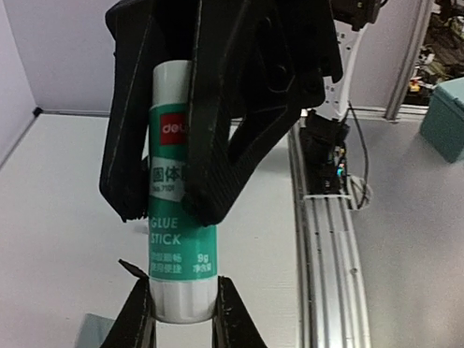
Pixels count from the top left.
which way in the cam pic up or down so the jaws face the green label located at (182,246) Up.
Along the viewing direction, how far away is the green label? 7.6 centimeters.
